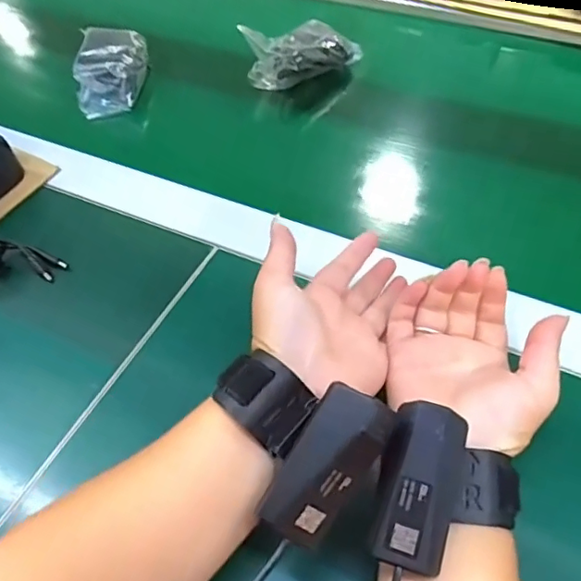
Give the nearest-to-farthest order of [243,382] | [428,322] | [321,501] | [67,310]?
[321,501]
[243,382]
[428,322]
[67,310]

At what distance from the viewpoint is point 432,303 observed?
34.1 cm

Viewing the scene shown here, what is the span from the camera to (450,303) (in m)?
0.342

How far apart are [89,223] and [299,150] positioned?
930mm

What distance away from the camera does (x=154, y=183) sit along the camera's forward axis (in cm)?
54.3

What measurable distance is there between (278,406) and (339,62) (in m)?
0.459

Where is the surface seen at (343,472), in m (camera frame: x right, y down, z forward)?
(0.022, 0.077, 0.234)

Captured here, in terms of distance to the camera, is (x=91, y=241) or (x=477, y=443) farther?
(x=91, y=241)

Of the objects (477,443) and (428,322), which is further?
(428,322)

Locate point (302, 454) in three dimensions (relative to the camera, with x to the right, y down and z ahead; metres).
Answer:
(0.005, 0.071, 0.241)

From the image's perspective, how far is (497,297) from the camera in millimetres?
348

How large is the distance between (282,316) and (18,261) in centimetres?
26.5

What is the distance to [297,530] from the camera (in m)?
0.235

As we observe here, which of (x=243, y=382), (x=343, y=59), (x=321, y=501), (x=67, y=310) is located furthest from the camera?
(x=343, y=59)

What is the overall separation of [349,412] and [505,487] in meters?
0.096

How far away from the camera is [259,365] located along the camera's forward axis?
27.4 cm

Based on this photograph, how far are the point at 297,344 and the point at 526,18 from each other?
60.3 centimetres

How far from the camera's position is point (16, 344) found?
16.42 inches

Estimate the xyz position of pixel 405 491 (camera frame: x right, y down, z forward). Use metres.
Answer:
(0.050, 0.087, 0.239)

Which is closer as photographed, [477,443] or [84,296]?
[477,443]

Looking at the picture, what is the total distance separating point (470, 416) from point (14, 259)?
0.361 meters

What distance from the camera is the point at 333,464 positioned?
233mm

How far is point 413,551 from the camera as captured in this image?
9.23 inches
